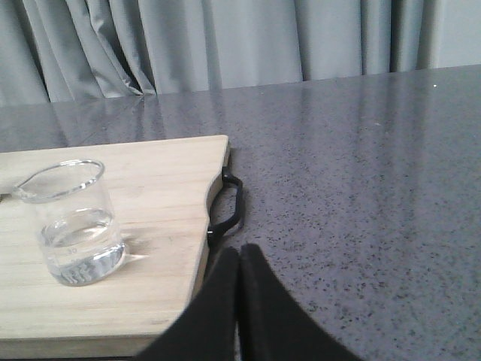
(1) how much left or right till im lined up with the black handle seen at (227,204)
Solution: left 12mm
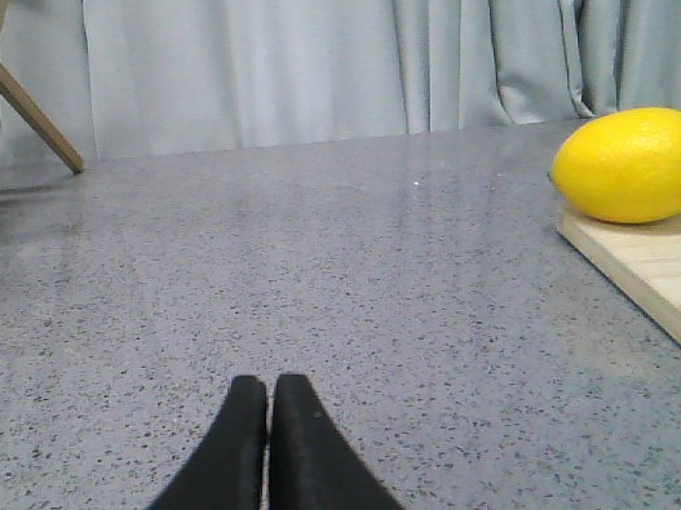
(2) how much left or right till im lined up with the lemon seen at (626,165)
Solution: right 198mm
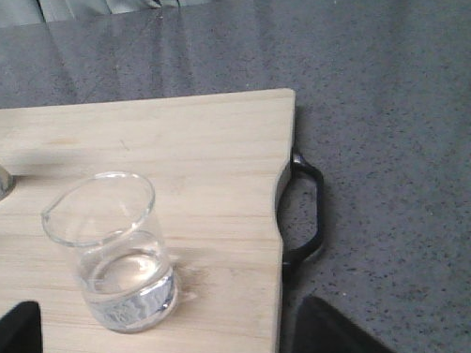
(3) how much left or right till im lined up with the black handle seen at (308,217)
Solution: right 82mm
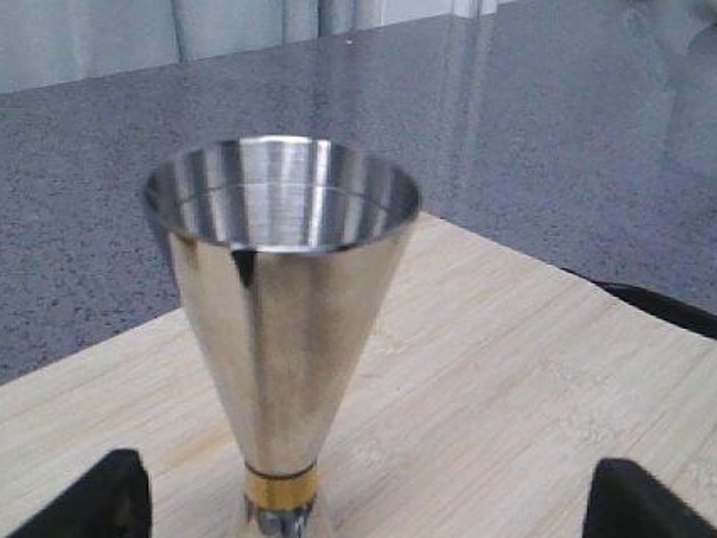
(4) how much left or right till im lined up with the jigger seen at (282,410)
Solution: left 15mm
